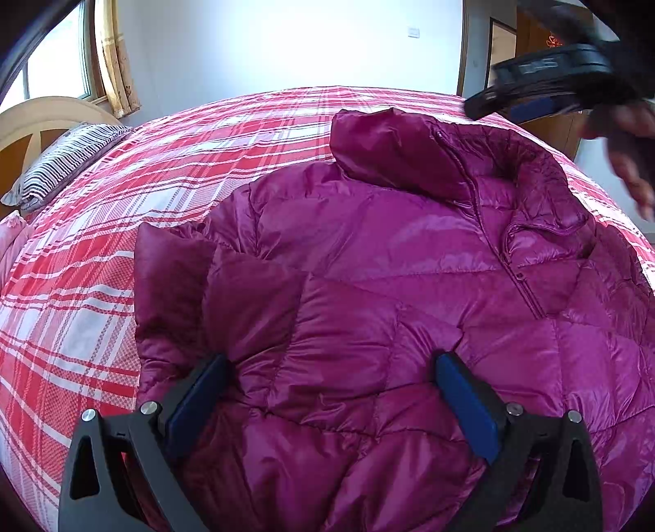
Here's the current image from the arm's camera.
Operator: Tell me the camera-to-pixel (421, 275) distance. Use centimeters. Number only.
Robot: 11.2
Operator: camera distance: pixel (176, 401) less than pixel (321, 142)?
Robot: Yep.
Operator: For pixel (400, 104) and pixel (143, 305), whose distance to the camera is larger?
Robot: pixel (400, 104)
